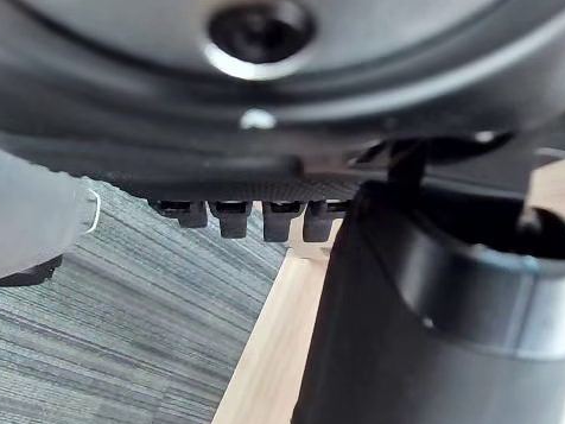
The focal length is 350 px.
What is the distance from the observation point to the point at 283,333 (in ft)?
2.263

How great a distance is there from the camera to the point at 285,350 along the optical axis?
0.695m

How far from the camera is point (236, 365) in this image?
66.8 centimetres

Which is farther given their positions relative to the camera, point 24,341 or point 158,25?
point 24,341

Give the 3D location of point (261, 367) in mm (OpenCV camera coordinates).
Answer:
(-40, 302, 658)

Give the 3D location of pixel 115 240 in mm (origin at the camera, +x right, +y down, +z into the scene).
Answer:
(-252, 44, 520)

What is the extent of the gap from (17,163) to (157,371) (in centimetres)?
52.7

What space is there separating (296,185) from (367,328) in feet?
0.117

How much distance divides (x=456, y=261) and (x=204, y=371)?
0.664 meters

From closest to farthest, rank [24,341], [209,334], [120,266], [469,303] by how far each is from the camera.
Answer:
1. [469,303]
2. [24,341]
3. [120,266]
4. [209,334]

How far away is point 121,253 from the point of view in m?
0.525

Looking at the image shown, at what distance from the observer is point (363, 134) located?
0.057 metres

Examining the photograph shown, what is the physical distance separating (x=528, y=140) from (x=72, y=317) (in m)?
0.562

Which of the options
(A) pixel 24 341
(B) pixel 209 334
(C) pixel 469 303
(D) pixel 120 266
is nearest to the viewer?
(C) pixel 469 303

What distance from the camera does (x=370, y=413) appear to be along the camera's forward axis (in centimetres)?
5.1

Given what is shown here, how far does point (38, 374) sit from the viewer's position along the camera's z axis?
44.9 centimetres

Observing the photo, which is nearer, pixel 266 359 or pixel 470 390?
pixel 470 390

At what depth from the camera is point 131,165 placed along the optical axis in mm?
62

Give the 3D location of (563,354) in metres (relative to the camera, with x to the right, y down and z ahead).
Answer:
(0.036, 0.018, 0.046)

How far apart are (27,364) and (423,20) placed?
578 millimetres

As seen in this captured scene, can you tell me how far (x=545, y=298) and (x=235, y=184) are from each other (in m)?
0.056

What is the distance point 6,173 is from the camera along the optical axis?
0.128 metres

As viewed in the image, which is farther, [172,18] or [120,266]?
[120,266]
